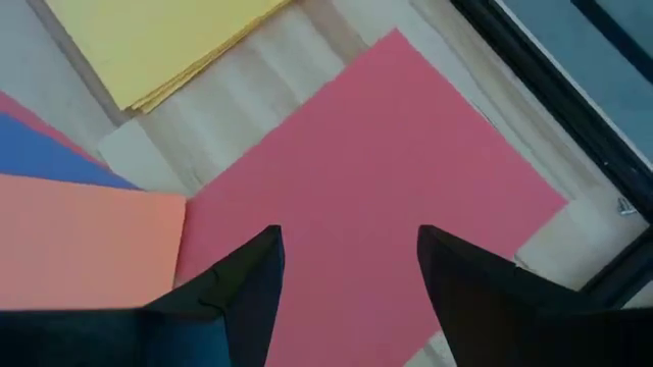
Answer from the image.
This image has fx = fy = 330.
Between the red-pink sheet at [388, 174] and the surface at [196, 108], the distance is 7.4 inches.
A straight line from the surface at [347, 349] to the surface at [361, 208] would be 4.8 inches long.
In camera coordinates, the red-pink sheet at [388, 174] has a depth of 12.0 inches.
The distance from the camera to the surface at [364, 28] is 12.8 inches.
